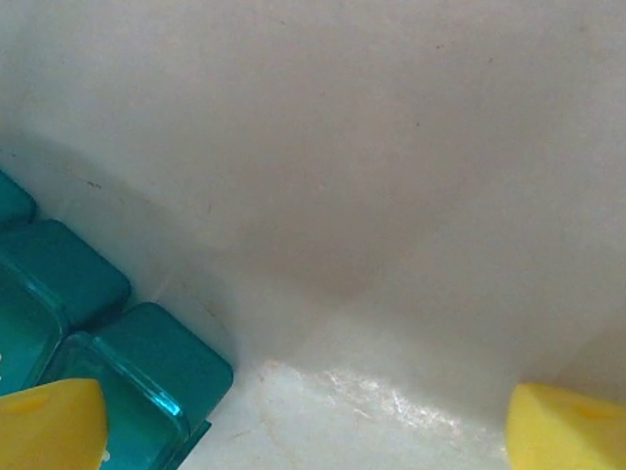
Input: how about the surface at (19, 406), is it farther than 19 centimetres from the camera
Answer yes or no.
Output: no
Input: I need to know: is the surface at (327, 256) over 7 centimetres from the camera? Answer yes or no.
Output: yes
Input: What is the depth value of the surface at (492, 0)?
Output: 8.1 centimetres
